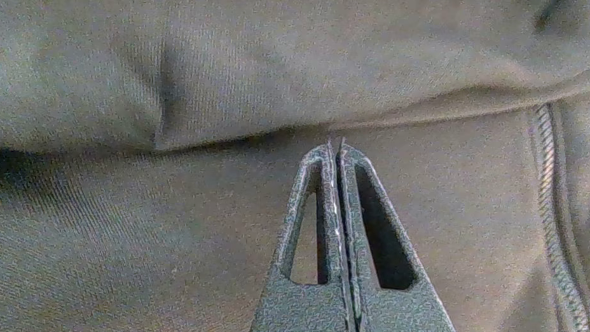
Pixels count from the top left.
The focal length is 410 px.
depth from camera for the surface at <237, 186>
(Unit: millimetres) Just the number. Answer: 124
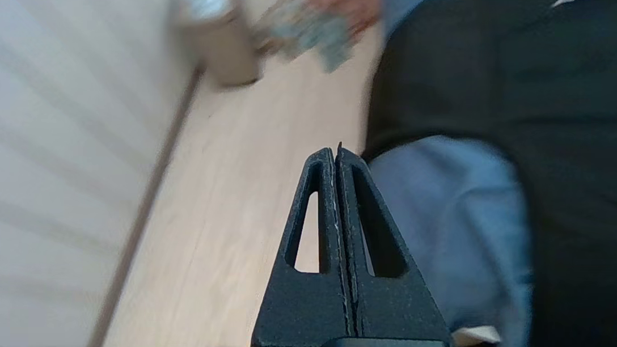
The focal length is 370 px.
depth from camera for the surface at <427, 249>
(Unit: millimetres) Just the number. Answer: 400
